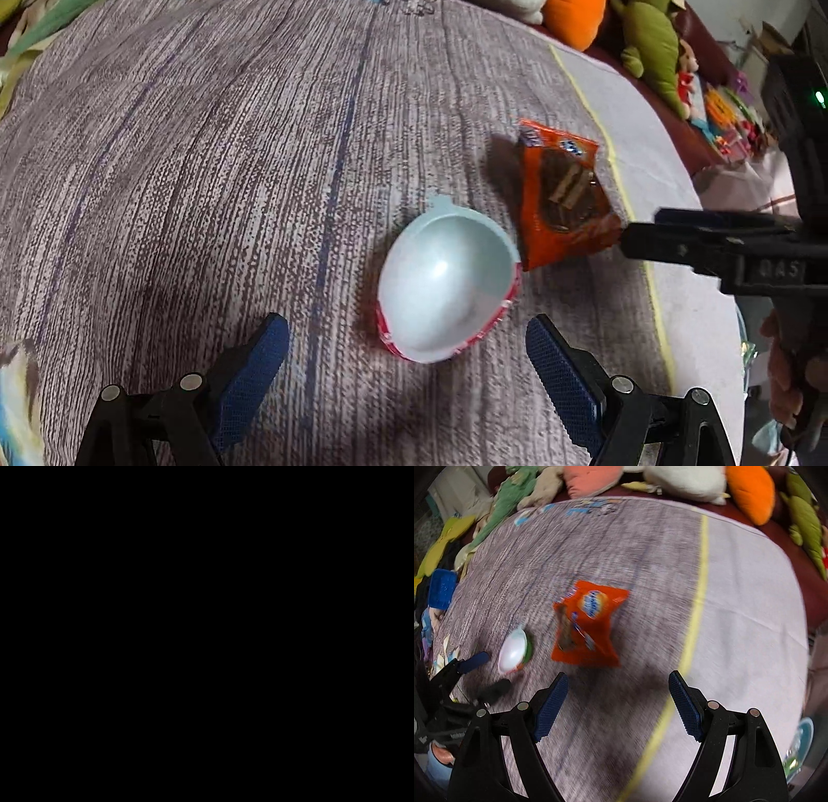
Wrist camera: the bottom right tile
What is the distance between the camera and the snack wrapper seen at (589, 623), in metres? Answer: 0.147
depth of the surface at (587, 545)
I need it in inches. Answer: 9.3
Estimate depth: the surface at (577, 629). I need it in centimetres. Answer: 14.2
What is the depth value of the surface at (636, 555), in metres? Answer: 0.212
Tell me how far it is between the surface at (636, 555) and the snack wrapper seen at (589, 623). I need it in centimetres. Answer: 13.4
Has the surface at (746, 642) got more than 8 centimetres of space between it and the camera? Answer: Yes
